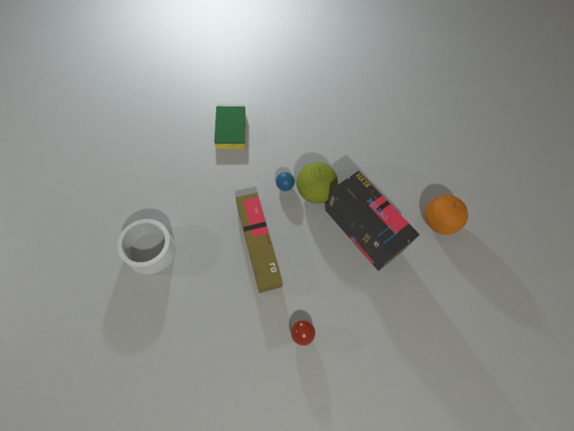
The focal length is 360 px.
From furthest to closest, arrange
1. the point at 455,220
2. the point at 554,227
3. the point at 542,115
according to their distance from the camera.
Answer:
the point at 542,115, the point at 554,227, the point at 455,220

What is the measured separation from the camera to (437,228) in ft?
2.301

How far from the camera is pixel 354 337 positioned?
0.644 meters

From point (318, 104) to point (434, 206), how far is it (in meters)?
0.368

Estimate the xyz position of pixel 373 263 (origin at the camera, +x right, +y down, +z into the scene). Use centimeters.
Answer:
(16.7, 9.4, 69.7)

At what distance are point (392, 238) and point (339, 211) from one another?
0.117 metres

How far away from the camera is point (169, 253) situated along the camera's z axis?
0.663m

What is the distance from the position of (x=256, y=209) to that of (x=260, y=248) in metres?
0.082

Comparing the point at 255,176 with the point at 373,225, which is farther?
the point at 255,176

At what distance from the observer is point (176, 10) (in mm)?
982

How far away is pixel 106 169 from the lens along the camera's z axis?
76.2 centimetres

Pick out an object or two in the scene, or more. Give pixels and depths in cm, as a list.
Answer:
- sponge [230,127]: 79.5 cm
- ball [303,332]: 60.1 cm
- box [259,243]: 67.3 cm

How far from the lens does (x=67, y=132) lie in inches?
31.32

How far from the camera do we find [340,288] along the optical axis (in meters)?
0.680

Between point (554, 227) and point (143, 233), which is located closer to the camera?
point (143, 233)

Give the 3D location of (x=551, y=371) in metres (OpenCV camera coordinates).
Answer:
(0.467, 0.276, 0.637)

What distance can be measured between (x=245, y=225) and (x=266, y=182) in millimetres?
126

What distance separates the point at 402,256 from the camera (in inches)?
28.10
